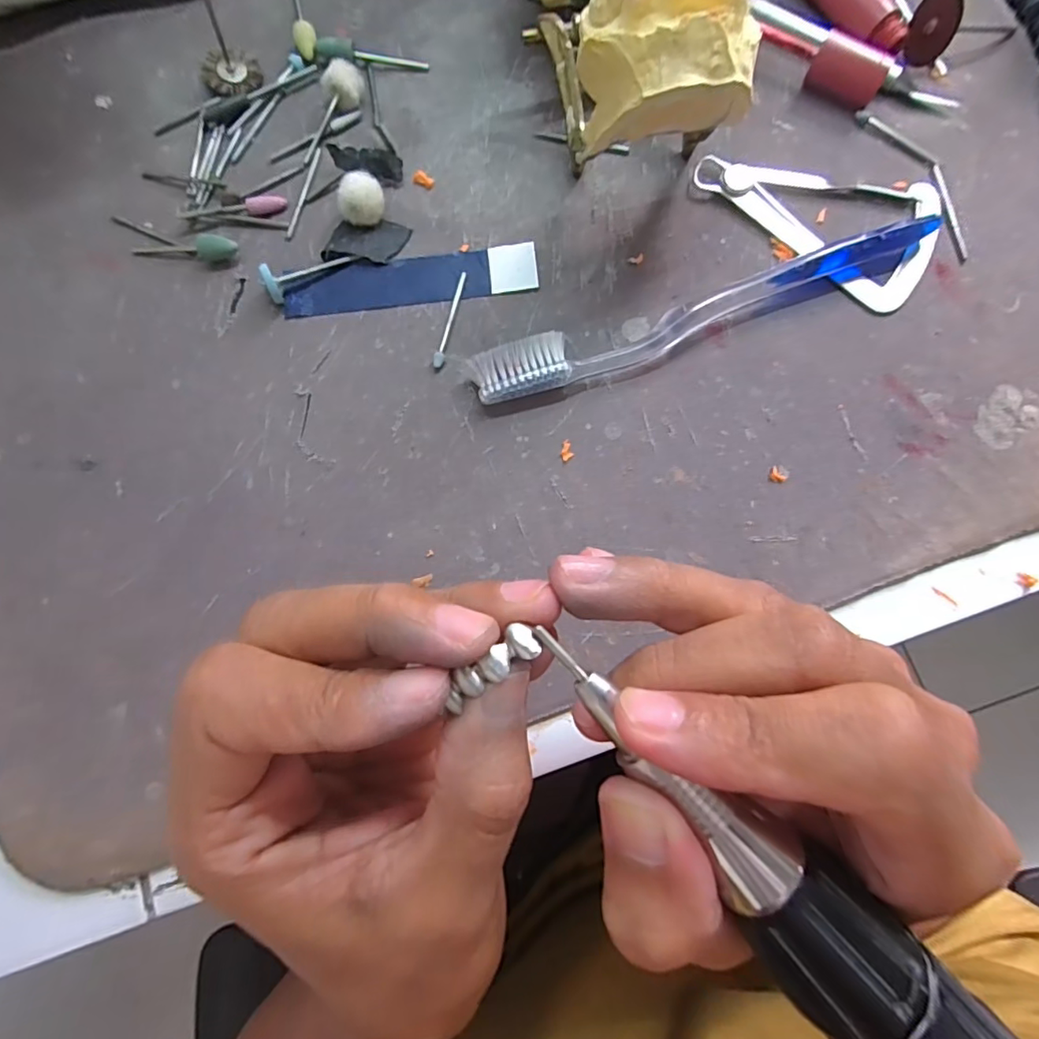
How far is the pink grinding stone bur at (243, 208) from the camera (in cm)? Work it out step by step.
Endpoints: (188, 211), (286, 210)
Physical size ~ 4.1 cm
Size in pixels = sqrt((286 - 188)**2 + (211 - 210)**2) = 98 px
Focal length ~ 540 px
Distance = focal length * physical size / size in pixels = 540 * 4.1 / 98 = 22.6 cm
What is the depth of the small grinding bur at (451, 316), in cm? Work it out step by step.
Endpoints: (462, 272), (435, 372)
Physical size ~ 4.1 cm
Size in pixels = sqrt((462 - 435)**2 + (372 - 272)**2) = 104 px
Distance = focal length * physical size / size in pixels = 540 * 4.1 / 104 = 21.3 cm
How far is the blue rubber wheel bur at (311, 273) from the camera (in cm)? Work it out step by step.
Endpoints: (258, 270), (357, 261)
Physical size ~ 4.0 cm
Size in pixels = sqrt((357 - 258)**2 + (270 - 261)**2) = 99 px
Distance = focal length * physical size / size in pixels = 540 * 4.0 / 99 = 21.8 cm
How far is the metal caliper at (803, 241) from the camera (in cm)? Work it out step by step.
Endpoints: (690, 180), (941, 212)
Physical size ~ 10.3 cm
Size in pixels = sqrt((941 - 690)**2 + (212 - 180)**2) = 253 px
Distance = focal length * physical size / size in pixels = 540 * 10.3 / 253 = 22.0 cm
